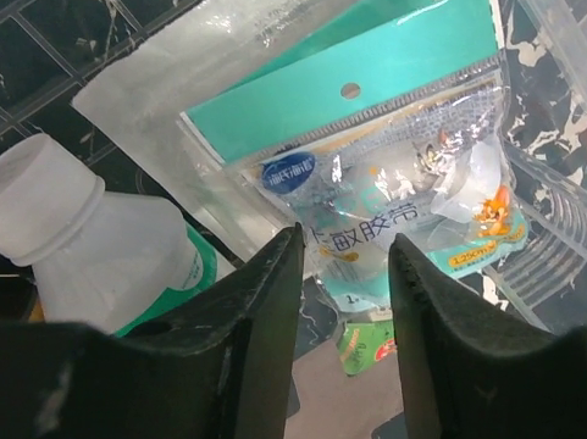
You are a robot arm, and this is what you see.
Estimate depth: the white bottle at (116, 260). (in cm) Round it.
12 cm.

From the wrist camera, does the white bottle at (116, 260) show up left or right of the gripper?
Left.

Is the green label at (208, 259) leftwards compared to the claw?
Yes.

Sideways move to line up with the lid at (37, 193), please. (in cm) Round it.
Left 7 cm.

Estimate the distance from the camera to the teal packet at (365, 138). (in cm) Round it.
13 cm.

